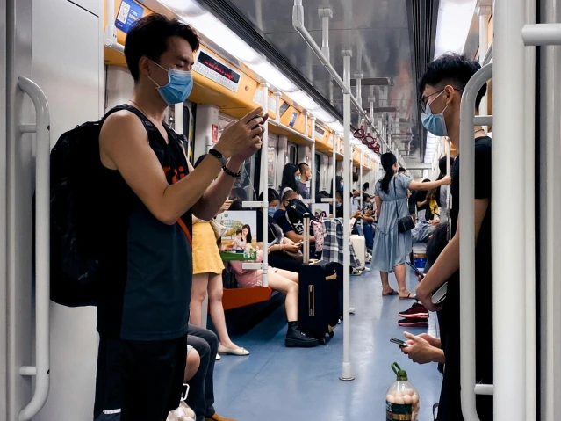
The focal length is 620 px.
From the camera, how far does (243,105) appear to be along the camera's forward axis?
23.2ft

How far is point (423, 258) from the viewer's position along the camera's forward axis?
337 inches

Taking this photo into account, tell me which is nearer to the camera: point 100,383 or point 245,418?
point 100,383

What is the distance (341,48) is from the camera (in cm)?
758

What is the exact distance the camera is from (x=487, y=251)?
5.77 feet

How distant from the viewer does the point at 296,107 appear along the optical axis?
371 inches

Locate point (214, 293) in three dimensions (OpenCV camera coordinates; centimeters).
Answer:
(-52, 66, 488)

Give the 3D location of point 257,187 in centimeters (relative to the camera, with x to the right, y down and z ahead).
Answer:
(-33, -33, 903)

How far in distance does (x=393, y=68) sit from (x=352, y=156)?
7.37 m

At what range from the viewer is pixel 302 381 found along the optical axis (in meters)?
4.52

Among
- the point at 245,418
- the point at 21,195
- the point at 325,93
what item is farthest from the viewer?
the point at 325,93

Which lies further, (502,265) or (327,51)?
(327,51)

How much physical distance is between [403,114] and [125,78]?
10.3 meters

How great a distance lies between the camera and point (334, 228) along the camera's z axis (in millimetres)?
6382

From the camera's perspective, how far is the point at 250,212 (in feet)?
20.4

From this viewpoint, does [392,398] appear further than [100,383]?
Yes

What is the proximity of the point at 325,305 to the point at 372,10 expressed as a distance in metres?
2.84

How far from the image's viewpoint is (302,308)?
572 centimetres

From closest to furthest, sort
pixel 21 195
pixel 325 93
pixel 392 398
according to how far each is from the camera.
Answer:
pixel 21 195, pixel 392 398, pixel 325 93

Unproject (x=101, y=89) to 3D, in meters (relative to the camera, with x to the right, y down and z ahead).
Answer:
(-0.64, -0.44, 2.23)

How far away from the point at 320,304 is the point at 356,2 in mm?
2792

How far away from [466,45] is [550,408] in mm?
5315

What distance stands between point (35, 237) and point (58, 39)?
68 cm
